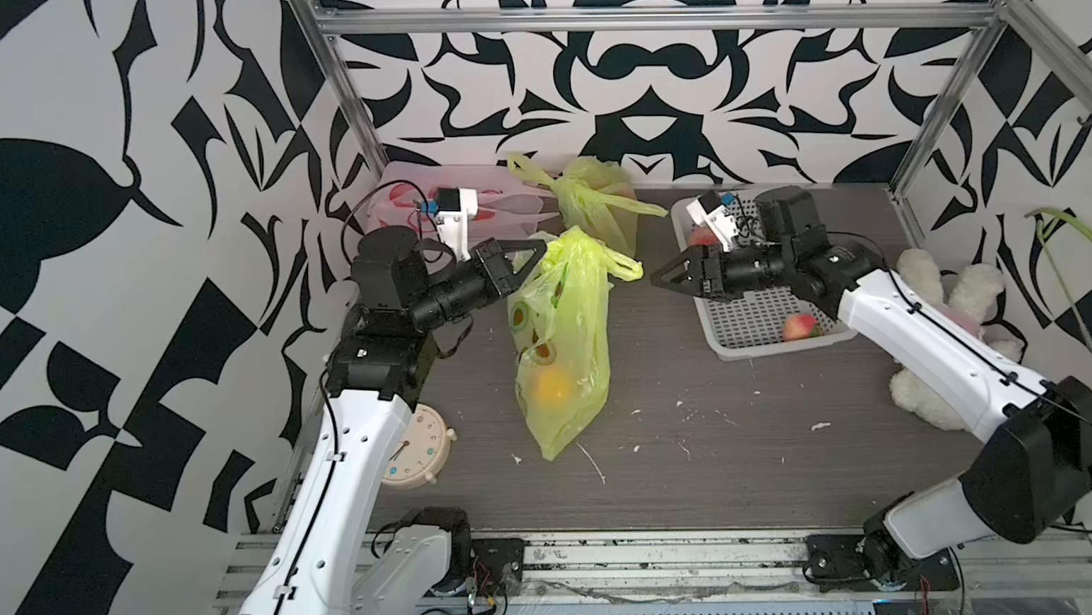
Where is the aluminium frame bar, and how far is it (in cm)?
(729, 18), 94.3 cm
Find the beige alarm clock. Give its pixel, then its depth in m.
(425, 442), 0.840 m
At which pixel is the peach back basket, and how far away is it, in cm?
(797, 326), 93.0 cm
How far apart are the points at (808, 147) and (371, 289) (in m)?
0.980
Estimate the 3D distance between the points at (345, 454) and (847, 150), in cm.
112.0
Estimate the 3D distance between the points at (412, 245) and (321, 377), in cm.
14.5
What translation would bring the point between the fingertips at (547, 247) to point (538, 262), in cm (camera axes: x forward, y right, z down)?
-1.3, -0.9, 1.9
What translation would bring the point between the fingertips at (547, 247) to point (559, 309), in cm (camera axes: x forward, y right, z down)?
0.2, 1.5, 8.0
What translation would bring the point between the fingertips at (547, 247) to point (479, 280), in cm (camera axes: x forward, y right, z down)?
-7.7, -6.6, 3.7
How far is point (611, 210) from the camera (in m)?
1.010
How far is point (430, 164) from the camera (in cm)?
120.2
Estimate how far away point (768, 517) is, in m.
0.802
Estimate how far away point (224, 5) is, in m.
0.752
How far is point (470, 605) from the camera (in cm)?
70.1
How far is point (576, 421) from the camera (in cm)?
72.8
